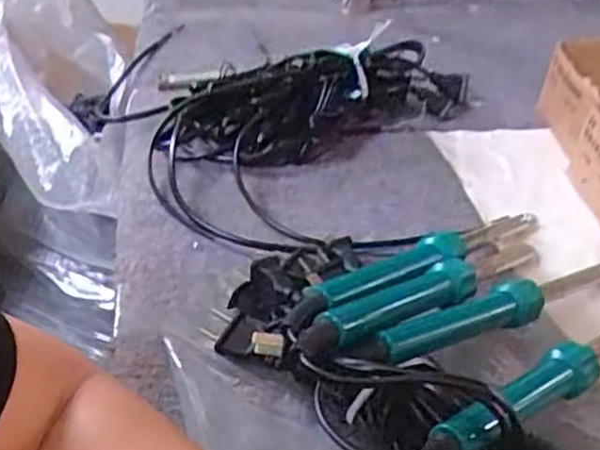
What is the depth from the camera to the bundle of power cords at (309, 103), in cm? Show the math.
Edge pixels: (176, 157), (457, 74)
True size across the line of sight ≈ 21.8 cm
Size in the image = √((457 − 176)² + (157 − 74)²) = 293 px
Focal length ≈ 720 px
Distance = focal length × true size / size in the image = 720 × 21.8 / 293 = 53.6 cm
